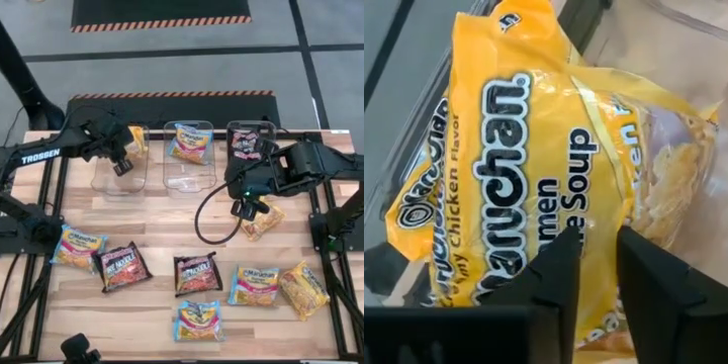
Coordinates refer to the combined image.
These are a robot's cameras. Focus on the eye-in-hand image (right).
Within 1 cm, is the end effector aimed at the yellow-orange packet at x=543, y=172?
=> no
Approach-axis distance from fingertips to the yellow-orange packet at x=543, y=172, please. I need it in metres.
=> 0.005 m
